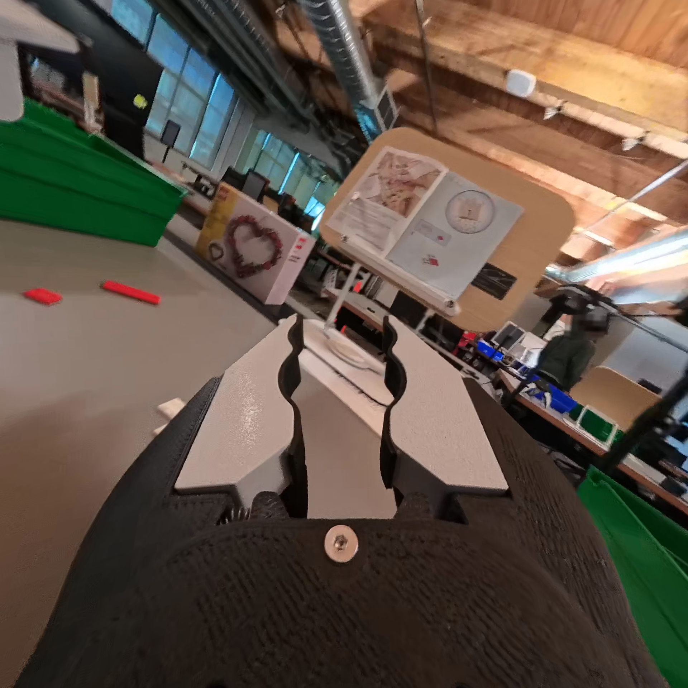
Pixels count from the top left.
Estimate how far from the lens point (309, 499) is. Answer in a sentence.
From where the picture was taken, point (309, 499) is about 8.0in away.
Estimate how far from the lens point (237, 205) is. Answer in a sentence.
From where the picture was taken, point (237, 205) is about 20.1in away.
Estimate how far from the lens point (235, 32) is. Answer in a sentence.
From where the picture was taken, point (235, 32) is about 179.7in away.
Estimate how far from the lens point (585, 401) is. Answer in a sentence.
From where the picture was taken, point (585, 401) is about 59.1in away.
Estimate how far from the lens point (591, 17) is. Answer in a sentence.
From where the picture was taken, point (591, 17) is about 90.2in away.
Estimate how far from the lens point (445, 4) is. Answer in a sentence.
From where the picture was taken, point (445, 4) is about 110.7in away.
